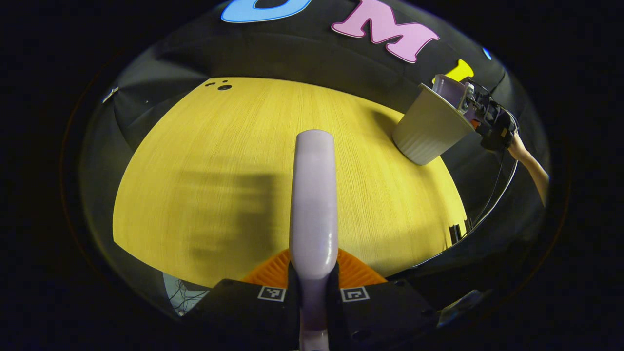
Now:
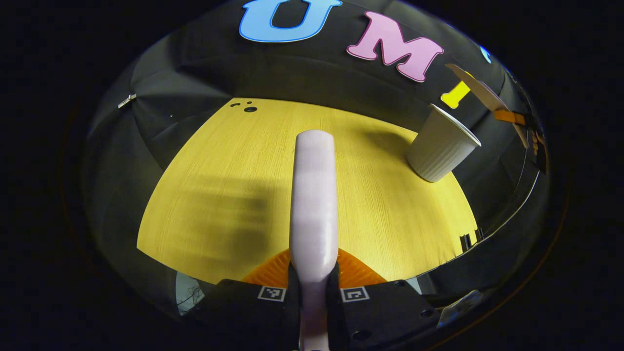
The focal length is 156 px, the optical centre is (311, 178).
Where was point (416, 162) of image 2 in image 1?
[402, 143]
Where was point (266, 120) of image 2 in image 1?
[241, 98]
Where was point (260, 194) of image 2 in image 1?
[224, 177]
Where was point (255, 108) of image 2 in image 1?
[230, 86]
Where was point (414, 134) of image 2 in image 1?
[401, 115]
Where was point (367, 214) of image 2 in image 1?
[347, 200]
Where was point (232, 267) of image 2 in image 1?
[196, 262]
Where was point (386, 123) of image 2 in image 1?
[371, 101]
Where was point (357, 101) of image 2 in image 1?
[340, 79]
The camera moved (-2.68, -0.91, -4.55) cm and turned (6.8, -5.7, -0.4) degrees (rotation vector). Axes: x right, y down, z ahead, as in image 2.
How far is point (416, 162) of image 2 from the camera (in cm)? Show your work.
Match in image 1: (402, 143)
Lens distortion: too large to triangulate
Depth ≈ 43.8 cm
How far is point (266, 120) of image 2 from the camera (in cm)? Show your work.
Match in image 1: (241, 98)
Lens distortion: too large to triangulate
Depth ≈ 48.7 cm
